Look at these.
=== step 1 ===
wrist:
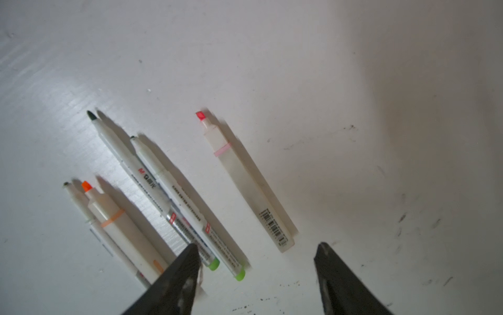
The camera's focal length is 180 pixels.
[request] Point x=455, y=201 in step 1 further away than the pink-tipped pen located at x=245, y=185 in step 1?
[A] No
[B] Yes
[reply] [B] Yes
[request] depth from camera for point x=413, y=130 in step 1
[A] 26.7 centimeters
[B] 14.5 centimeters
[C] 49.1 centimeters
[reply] [B] 14.5 centimeters
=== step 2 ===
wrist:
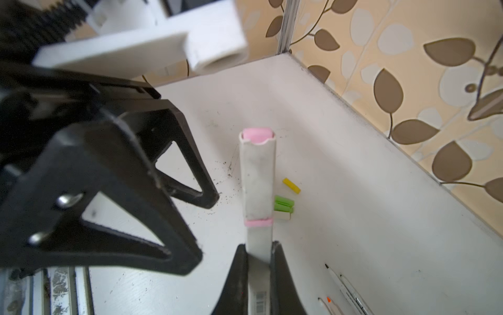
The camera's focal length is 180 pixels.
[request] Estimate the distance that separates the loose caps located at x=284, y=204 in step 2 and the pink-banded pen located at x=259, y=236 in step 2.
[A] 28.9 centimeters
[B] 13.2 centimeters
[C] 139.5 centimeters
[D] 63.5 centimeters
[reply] [A] 28.9 centimeters
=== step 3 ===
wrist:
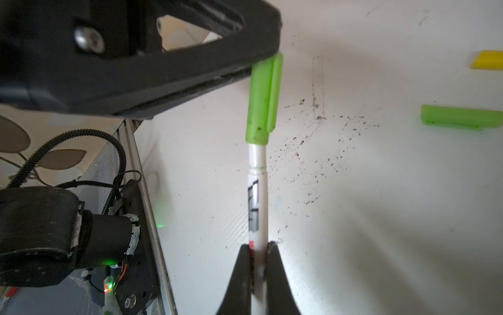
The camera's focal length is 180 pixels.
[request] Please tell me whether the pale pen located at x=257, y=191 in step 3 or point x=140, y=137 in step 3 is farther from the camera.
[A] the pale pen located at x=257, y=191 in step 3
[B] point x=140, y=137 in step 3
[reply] [B] point x=140, y=137 in step 3
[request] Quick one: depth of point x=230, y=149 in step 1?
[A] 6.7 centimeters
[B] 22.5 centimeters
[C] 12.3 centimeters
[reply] [C] 12.3 centimeters
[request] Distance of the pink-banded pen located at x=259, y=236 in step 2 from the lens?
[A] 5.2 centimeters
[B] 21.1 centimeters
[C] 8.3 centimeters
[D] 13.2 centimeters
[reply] [C] 8.3 centimeters
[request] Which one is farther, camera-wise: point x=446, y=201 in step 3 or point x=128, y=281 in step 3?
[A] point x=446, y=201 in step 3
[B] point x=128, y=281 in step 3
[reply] [B] point x=128, y=281 in step 3
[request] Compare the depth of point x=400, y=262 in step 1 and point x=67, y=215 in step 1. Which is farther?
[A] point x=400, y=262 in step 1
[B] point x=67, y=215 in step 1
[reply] [A] point x=400, y=262 in step 1
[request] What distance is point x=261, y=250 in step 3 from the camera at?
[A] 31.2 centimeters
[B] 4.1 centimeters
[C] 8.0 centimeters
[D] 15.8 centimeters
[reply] [C] 8.0 centimeters
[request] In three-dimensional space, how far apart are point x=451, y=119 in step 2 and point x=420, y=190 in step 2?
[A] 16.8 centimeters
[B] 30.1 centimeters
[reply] [A] 16.8 centimeters
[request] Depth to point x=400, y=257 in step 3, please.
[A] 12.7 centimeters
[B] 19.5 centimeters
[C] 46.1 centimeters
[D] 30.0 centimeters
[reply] [A] 12.7 centimeters
